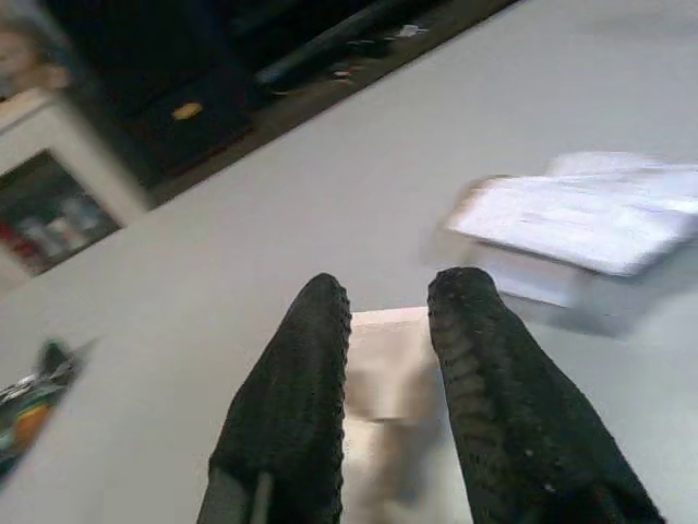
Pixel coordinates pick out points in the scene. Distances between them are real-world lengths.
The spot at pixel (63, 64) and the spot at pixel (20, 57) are 3.4 inches apart.
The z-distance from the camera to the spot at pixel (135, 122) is 36.6 inches.
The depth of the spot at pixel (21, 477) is 10.6 inches.
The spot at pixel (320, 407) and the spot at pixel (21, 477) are 12.0 inches apart.
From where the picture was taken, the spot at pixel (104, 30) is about 32.9 inches away.
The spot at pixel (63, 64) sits 39.4 inches from the camera.
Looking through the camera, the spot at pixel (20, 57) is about 38.7 inches away.
